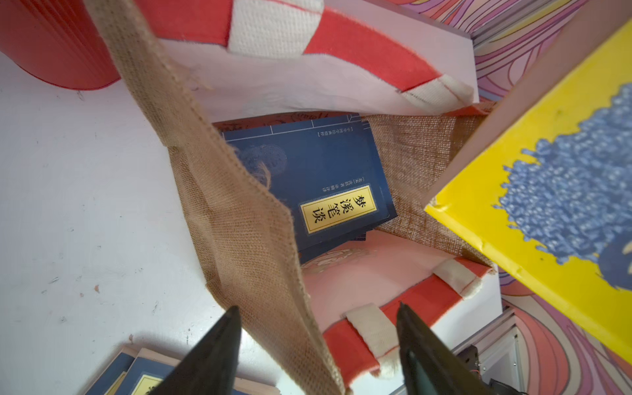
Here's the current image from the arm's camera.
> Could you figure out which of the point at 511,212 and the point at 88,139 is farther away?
The point at 88,139
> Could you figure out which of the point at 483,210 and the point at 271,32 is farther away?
The point at 483,210
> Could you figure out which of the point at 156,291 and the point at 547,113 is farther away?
The point at 156,291
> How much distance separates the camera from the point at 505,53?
23.7 inches
